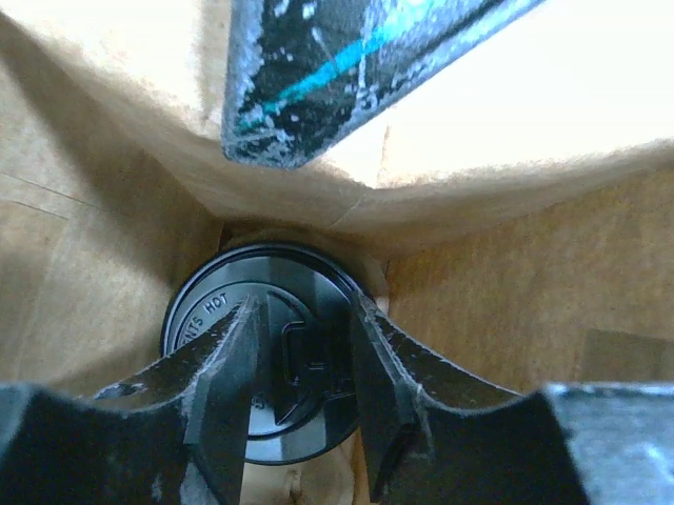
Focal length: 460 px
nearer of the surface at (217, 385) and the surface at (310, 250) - The surface at (217, 385).
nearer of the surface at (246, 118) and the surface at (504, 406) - The surface at (504, 406).
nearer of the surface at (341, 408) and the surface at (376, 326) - The surface at (376, 326).
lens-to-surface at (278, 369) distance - 6.1 inches.
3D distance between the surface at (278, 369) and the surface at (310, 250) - 1.7 inches.
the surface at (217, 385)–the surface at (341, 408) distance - 3.4 inches.
